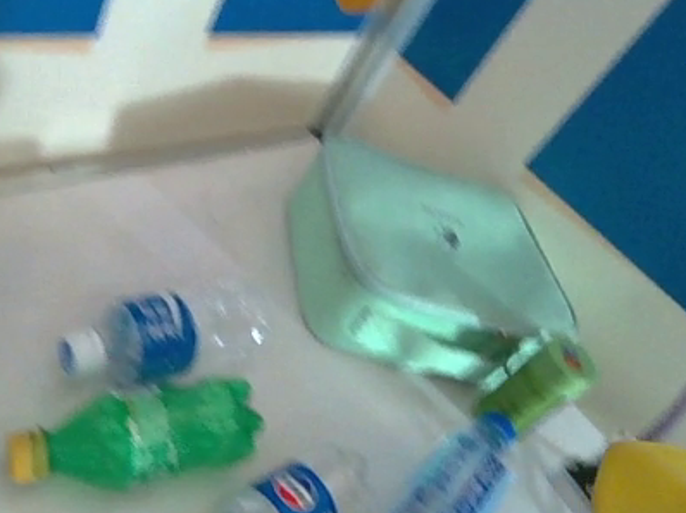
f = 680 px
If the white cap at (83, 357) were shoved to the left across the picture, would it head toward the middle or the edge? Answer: The edge.
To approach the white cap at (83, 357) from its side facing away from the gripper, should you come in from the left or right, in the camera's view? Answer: Left.
